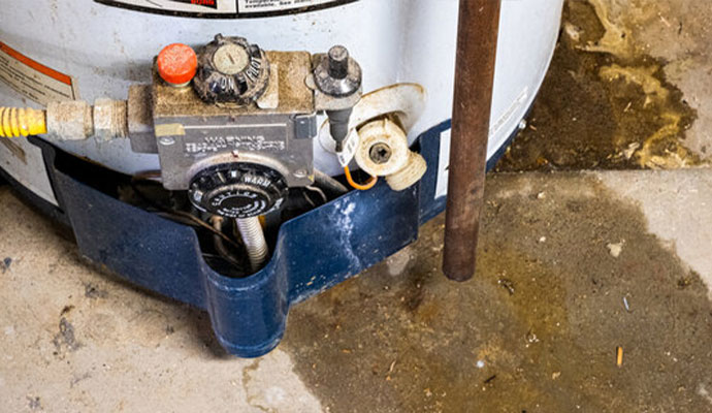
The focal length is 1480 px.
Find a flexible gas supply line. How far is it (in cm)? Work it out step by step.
Location: (254, 241)
Opposite edges: (247, 218), (261, 268)
Apparent size = sqrt((261 - 247)^2 + (268 - 218)^2) = 52 px
True size: about 3.6 cm
Distance from the camera = focal length * true size / apparent size = 1480 * 3.6 / 52 = 102.5 cm
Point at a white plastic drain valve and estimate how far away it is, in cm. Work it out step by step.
Location: (389, 155)
Opposite edges: (362, 127), (415, 182)
Apparent size = sqrt((415 - 362)^2 + (182 - 127)^2) = 76 px
True size: about 5.2 cm
Distance from the camera = focal length * true size / apparent size = 1480 * 5.2 / 76 = 101.3 cm
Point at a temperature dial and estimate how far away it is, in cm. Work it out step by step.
Location: (237, 190)
Opposite edges: (189, 190), (286, 189)
Apparent size = sqrt((286 - 189)^2 + (190 - 189)^2) = 97 px
True size: about 6.1 cm
Distance from the camera = focal length * true size / apparent size = 1480 * 6.1 / 97 = 93.1 cm
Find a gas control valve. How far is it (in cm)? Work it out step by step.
Location: (239, 121)
Opposite edges: (132, 148), (359, 90)
Apparent size = sqrt((359 - 132)^2 + (148 - 90)^2) = 234 px
True size: about 14.3 cm
Distance from the camera = focal length * true size / apparent size = 1480 * 14.3 / 234 = 90.4 cm
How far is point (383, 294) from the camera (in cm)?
115.2
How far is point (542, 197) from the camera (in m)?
1.208
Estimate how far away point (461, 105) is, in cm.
98.1
